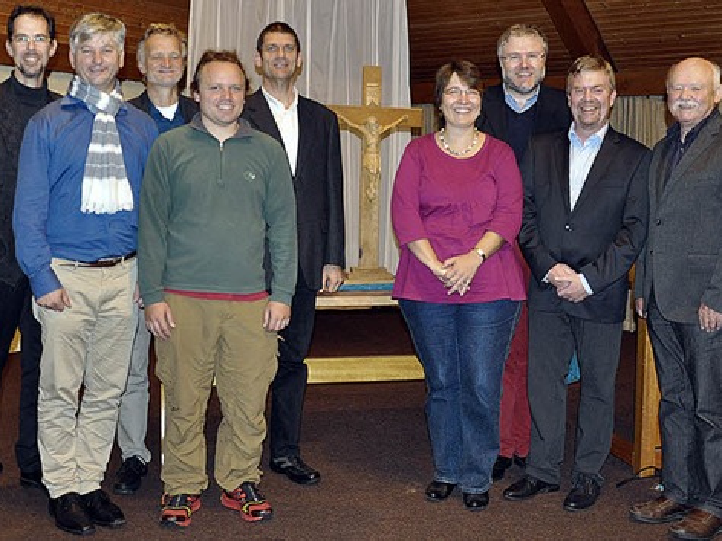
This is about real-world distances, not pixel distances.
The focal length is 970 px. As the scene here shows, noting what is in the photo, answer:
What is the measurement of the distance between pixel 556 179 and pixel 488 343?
0.60 metres

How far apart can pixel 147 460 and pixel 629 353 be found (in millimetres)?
4014

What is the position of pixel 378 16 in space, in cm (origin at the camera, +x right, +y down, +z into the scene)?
(11, -152, 581)

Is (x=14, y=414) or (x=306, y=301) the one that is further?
(x=14, y=414)

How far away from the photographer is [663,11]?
6.42 metres

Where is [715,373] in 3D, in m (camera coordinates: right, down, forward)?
(1.08, 0.31, 2.94)

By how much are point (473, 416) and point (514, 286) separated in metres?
0.46

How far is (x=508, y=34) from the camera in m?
3.32

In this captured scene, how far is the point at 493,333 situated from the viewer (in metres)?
3.15

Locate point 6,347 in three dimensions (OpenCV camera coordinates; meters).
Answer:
(-1.17, 0.26, 3.26)

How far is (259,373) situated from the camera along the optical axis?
3122 mm

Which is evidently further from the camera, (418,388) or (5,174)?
(418,388)

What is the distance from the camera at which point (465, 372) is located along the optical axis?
320cm

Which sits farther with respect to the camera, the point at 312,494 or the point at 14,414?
the point at 14,414

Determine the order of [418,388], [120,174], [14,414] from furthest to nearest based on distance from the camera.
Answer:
[418,388], [14,414], [120,174]

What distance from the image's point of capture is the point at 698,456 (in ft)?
9.99

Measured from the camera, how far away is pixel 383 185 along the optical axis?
6.17 meters

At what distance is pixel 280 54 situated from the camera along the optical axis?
341 cm

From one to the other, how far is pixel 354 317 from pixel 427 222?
5.33m

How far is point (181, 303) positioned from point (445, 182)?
91 centimetres

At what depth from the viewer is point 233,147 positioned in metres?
3.04

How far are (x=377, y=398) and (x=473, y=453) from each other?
2.04 meters

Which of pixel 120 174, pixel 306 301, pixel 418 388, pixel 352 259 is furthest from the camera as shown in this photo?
pixel 352 259
